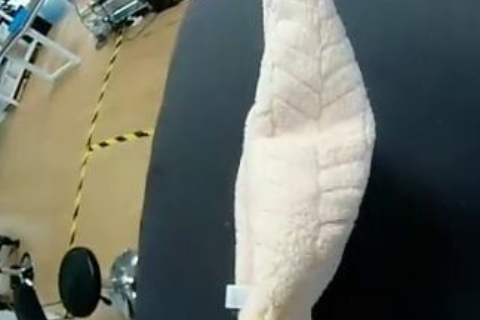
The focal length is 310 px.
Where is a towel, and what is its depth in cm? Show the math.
Position in the image: (302, 137)
Edge pixels: (244, 129), (372, 146)
Span in pixels = √((372 − 244)² + (146 − 129)²) = 129 px
Real span ≈ 6.0 cm
Distance from the camera = focal length × real span / span in pixels = 310 × 6.0 / 129 = 14.4 cm
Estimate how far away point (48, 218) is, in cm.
188.5
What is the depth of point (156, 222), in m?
0.502
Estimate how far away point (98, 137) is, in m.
1.817
